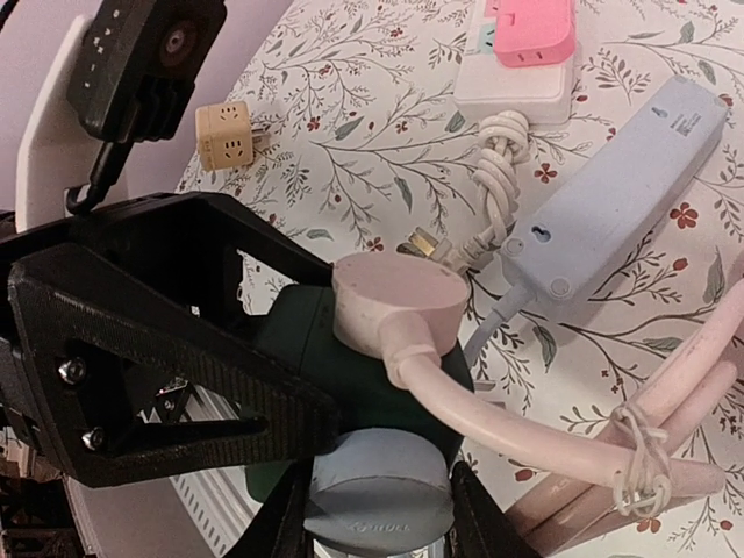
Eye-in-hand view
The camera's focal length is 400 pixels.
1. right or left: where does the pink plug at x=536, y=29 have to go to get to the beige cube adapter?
left
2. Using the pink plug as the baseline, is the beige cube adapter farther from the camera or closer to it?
farther
